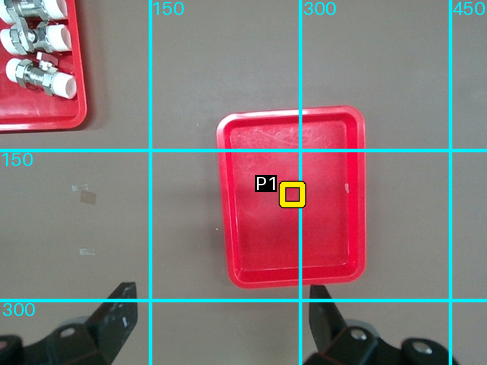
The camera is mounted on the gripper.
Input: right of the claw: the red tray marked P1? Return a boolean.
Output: true
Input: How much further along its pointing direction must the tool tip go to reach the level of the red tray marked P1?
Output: 405 millimeters
